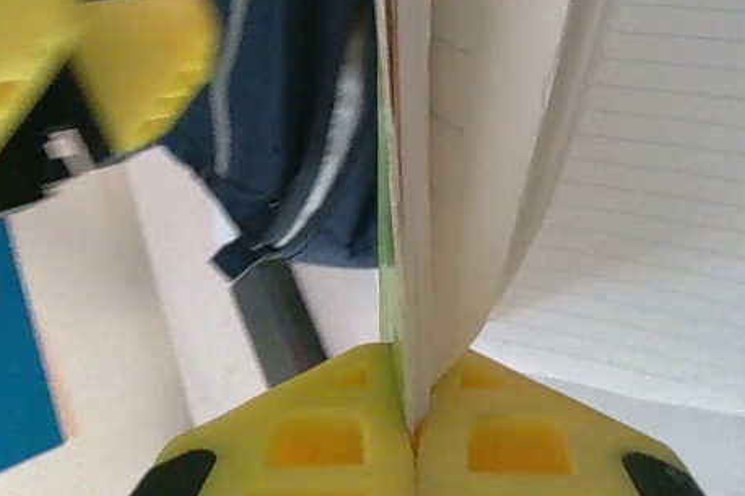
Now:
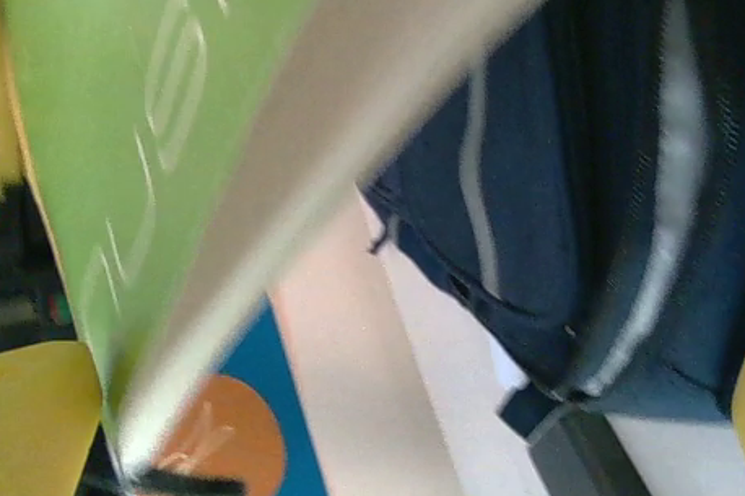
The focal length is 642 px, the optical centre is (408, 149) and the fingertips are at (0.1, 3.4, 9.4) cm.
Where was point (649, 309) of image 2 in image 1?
[317, 198]
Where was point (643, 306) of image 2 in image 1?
[313, 196]
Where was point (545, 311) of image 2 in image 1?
[258, 189]
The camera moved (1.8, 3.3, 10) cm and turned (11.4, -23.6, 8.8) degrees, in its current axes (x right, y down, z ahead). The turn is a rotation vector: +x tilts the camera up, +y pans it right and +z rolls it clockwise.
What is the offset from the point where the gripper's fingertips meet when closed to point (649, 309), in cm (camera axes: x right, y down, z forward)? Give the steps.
In image 1: (317, 198)
Lens distortion: too large to triangulate
Depth ≈ 17.3 cm
Right of the camera = (x - centre x) · depth / focal length = (649 - 408) · 17.3 / 642 = 6.5 cm
Down from the camera = (y - centre y) · depth / focal length = (309 - 149) · 17.3 / 642 = 4.3 cm
Offset = (right, down, depth) - fingertips = (6.5, 4.3, 17.3) - (0.1, 3.4, 9.4) = (6.4, 0.9, 7.9) cm
Would the fingertips close on that exact spot? no
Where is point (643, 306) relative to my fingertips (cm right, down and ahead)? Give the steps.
In image 1: (313, 196)
Lens distortion: small, but the parallax is too slight for a reliable depth
Depth ≈ 17.4 cm
Right of the camera = (x - centre x) · depth / focal length = (643 - 408) · 17.4 / 642 = 6.4 cm
Down from the camera = (y - centre y) · depth / focal length = (306 - 149) · 17.4 / 642 = 4.3 cm
Offset = (right, down, depth) - fingertips = (6.4, 4.3, 17.4) - (0.1, 3.4, 9.4) = (6.3, 0.9, 8.0) cm
Would the fingertips close on that exact spot? no
